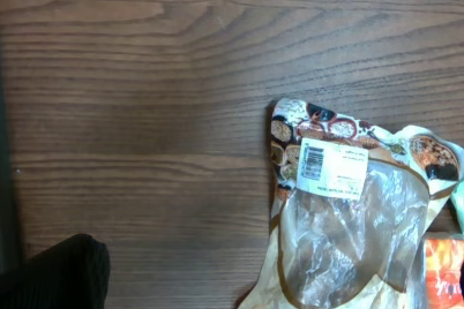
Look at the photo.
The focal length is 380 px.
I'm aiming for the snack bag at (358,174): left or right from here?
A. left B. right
B. right

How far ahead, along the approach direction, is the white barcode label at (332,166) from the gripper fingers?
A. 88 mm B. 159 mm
B. 159 mm

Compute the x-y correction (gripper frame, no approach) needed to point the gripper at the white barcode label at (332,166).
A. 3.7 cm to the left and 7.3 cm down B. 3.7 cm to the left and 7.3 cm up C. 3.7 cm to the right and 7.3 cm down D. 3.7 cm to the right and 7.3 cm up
C. 3.7 cm to the right and 7.3 cm down

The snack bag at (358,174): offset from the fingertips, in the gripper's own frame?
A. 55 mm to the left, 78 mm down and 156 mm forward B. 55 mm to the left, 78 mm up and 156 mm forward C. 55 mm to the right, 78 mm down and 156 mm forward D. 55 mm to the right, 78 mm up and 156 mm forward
C. 55 mm to the right, 78 mm down and 156 mm forward

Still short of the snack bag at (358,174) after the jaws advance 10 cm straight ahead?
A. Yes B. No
A. Yes

